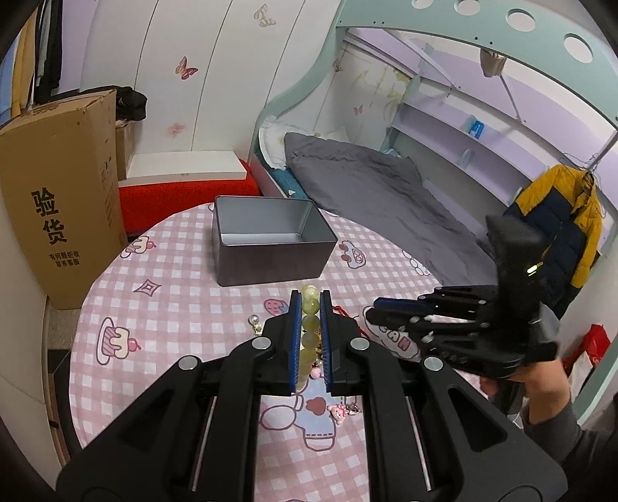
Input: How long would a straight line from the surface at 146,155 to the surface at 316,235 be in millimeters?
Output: ~1251 mm
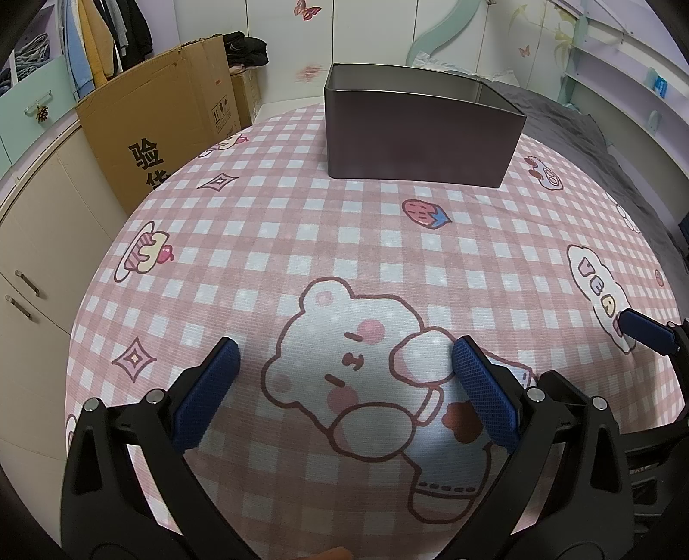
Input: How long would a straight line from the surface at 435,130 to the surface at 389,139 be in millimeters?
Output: ~31 mm
